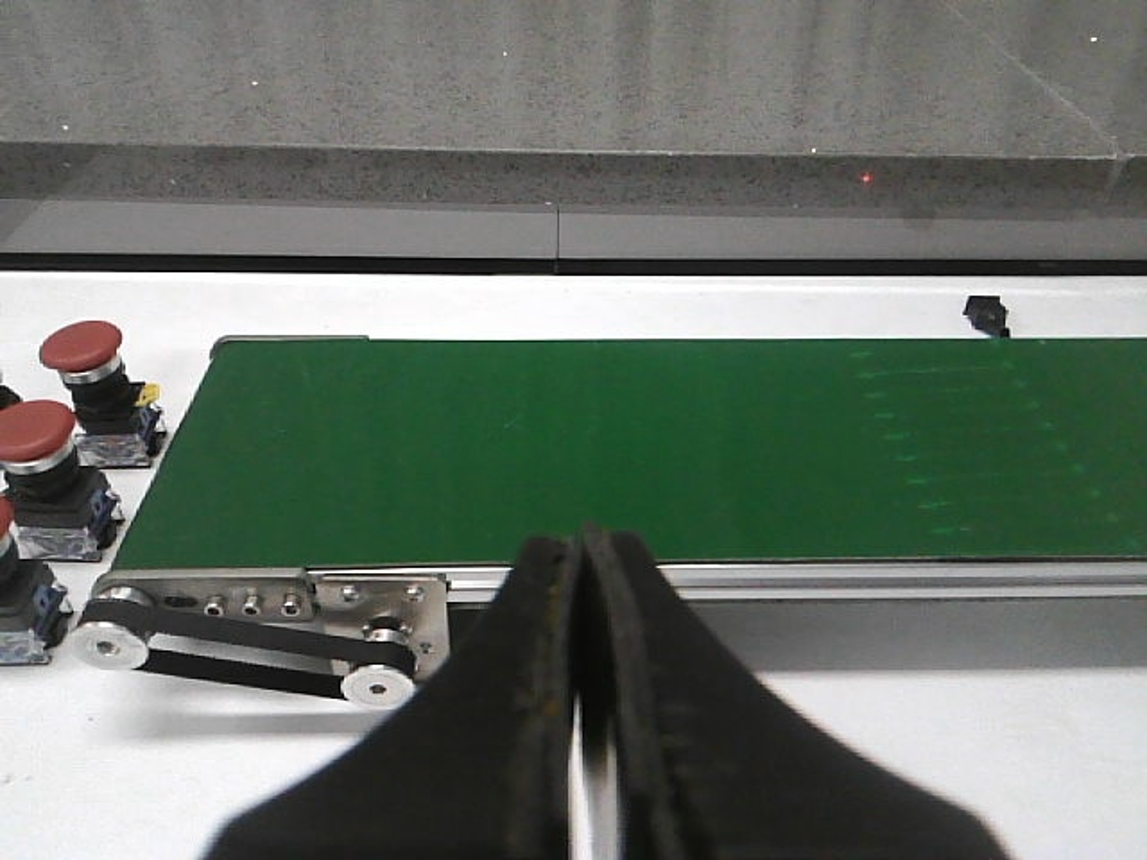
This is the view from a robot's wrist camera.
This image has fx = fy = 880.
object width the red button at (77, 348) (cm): 4
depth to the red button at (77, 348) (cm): 43
